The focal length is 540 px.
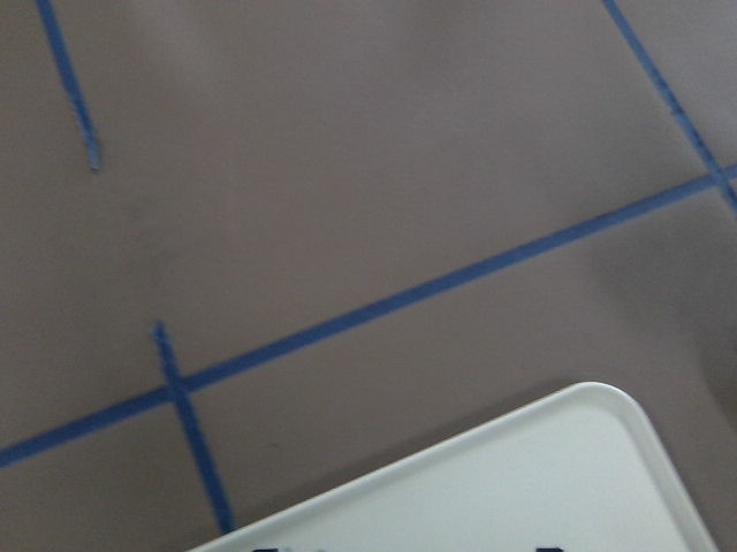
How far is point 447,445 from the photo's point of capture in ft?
1.113

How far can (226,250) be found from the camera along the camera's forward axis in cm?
37.5

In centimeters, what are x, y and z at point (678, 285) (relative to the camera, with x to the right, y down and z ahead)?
(21.3, 0.5, 36.8)

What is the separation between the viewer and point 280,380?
13.77 inches

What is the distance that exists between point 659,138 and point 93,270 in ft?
1.381

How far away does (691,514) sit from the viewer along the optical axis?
324 mm

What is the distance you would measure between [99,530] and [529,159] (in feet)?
1.246

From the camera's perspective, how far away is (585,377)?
1.152 feet

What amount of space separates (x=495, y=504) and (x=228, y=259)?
9.31 inches

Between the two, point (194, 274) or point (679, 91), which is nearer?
point (194, 274)

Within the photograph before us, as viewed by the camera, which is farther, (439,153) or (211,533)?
(439,153)

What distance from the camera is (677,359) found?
13.93 inches

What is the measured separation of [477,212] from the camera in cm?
38.6

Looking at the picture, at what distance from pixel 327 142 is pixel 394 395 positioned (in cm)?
19.2

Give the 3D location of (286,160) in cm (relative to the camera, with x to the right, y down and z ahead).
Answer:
(-6.1, -8.8, 39.6)

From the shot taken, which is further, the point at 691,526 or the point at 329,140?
the point at 329,140

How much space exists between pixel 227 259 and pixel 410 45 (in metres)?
0.224

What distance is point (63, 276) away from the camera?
0.367m

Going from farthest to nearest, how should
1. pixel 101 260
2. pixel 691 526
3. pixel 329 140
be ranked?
pixel 329 140 > pixel 101 260 > pixel 691 526

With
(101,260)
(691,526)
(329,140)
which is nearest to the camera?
(691,526)

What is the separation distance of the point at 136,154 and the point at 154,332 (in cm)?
13.6

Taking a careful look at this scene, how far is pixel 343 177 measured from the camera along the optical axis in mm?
394

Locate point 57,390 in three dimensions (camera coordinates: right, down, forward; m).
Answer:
(-0.203, 0.072, 0.347)
